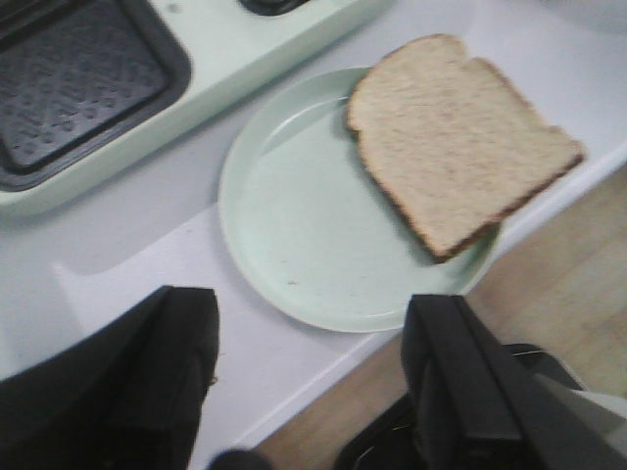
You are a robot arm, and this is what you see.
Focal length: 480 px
Which sits in front relative to the camera, point (518, 291) or point (408, 133)? Reply in plain English. Point (408, 133) sits closer.
distance camera point (316, 97)
Reply in plain English. Close to 354 mm.
From the camera's point of view, is point (95, 183) more than 200 mm away? Return a boolean. True
